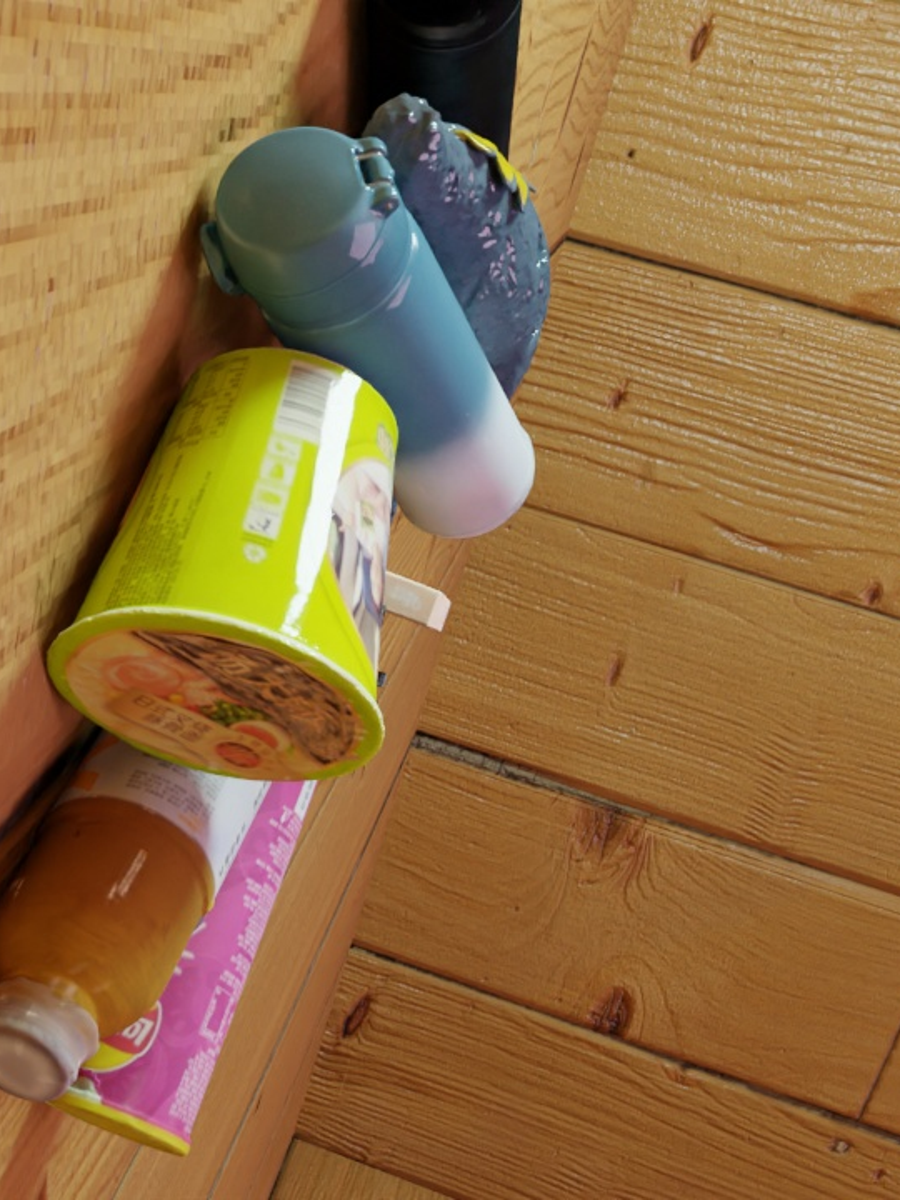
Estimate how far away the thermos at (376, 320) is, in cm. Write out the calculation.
Opposite edges: (262, 136), (467, 537)
Real span across the view ~ 17.1 cm
Span in pixels = sqrt((467 - 262)**2 + (537 - 136)**2) = 450 px
Focal length ~ 1530 px
Distance from the camera = focal length * real span / span in pixels = 1530 * 17.1 / 450 = 58.1 cm
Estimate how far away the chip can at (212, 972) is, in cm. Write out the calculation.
Opposite edges: (269, 784), (142, 1145)
Real span across the view ~ 18.5 cm
Span in pixels = sqrt((269 - 142)**2 + (1145 - 784)**2) = 383 px
Distance from the camera = focal length * real span / span in pixels = 1530 * 18.5 / 383 = 73.9 cm
